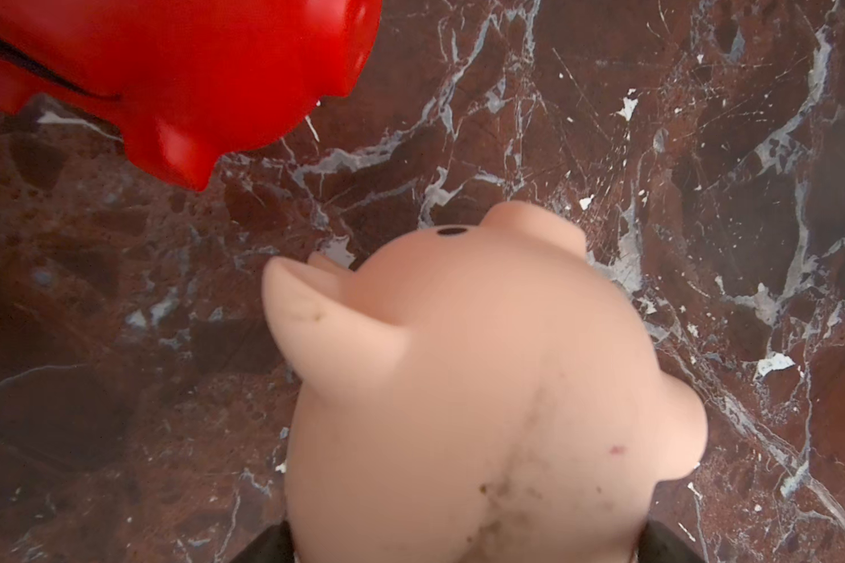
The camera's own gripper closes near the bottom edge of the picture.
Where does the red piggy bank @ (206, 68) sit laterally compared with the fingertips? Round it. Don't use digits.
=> Left by six centimetres
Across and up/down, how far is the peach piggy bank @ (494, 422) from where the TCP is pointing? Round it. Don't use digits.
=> Right by one centimetre and up by four centimetres
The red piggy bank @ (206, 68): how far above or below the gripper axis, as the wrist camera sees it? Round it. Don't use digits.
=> Up by ten centimetres
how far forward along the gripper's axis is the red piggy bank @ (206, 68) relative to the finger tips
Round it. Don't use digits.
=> Four centimetres
